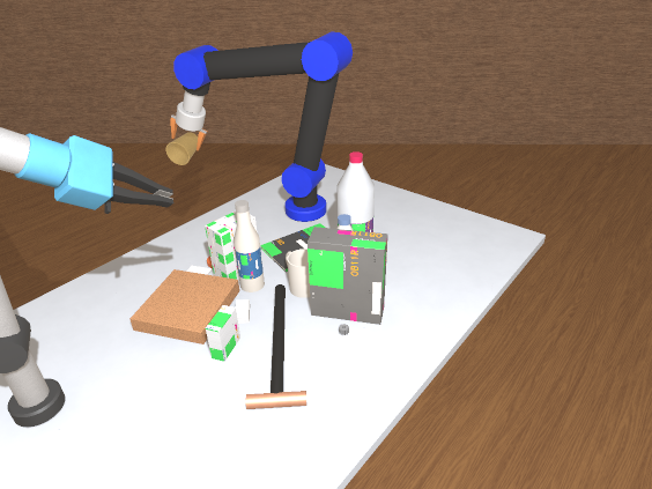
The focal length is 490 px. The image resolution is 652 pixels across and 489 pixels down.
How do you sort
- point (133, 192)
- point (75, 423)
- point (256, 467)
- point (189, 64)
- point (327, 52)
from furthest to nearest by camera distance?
1. point (189, 64)
2. point (327, 52)
3. point (75, 423)
4. point (256, 467)
5. point (133, 192)

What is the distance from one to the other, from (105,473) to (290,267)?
0.540 metres

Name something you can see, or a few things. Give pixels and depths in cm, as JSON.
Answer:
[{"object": "hammer", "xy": [278, 365], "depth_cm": 96.2}, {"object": "box", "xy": [347, 274], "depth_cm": 103.1}, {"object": "mug", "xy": [298, 273], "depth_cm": 113.3}, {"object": "bottle", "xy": [247, 250], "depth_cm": 112.6}]

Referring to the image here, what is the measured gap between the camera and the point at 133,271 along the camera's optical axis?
1280 mm

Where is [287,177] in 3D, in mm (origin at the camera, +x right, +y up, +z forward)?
(-112, 193, 1410)

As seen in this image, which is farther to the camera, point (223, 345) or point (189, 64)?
point (189, 64)

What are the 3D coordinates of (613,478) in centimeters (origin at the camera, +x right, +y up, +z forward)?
(102.2, -83.1, 175.6)

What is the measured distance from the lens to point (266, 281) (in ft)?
4.031

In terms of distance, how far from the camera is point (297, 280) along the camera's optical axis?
1145mm

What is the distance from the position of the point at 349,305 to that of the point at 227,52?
0.756m

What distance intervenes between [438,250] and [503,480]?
0.989 m

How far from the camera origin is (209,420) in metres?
0.891

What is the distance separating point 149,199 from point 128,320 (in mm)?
462

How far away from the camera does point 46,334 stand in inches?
42.83

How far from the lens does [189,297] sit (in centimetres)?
112.6

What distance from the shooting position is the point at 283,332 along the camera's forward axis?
41.29 inches

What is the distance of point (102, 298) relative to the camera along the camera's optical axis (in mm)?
1188
